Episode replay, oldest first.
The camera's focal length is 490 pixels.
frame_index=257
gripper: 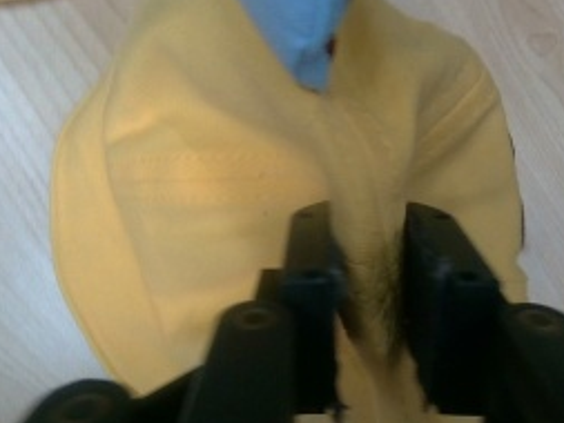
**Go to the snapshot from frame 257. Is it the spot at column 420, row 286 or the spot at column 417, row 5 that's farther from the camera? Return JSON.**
{"result": "spot at column 417, row 5"}

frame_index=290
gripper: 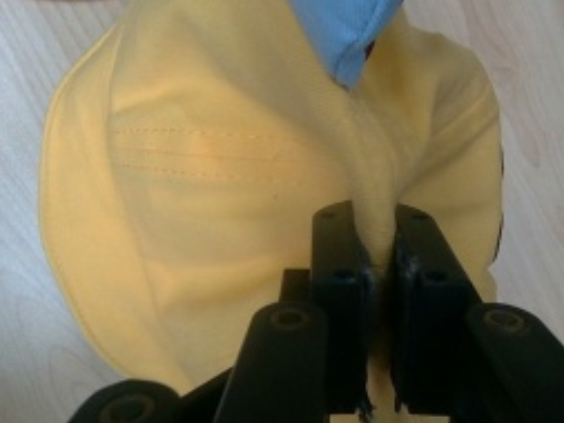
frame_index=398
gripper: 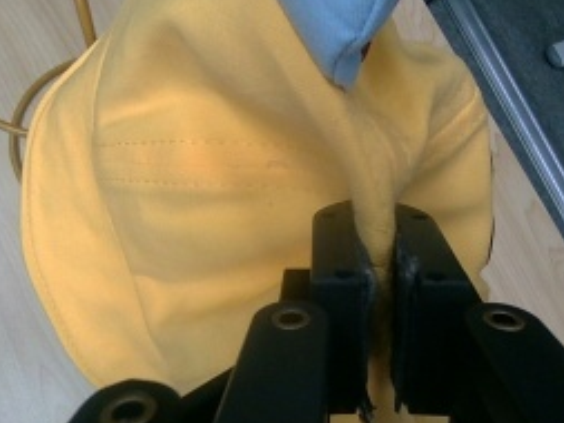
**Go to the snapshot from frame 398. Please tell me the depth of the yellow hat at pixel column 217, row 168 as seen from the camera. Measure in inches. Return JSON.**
{"result_in": 5.2}

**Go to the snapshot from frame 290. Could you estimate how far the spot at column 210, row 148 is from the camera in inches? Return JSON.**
{"result_in": 5.3}

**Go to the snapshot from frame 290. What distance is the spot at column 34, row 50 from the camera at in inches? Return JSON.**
{"result_in": 9.4}

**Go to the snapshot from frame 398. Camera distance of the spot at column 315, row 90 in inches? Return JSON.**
{"result_in": 3.8}

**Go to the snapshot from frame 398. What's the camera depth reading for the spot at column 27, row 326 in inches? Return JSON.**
{"result_in": 14.6}

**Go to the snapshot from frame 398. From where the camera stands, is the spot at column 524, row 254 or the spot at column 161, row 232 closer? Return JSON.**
{"result": "spot at column 161, row 232"}

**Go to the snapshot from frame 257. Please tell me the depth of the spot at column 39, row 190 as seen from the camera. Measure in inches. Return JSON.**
{"result_in": 7.9}

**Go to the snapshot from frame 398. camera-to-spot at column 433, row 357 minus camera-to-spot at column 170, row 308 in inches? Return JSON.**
{"result_in": -2.9}

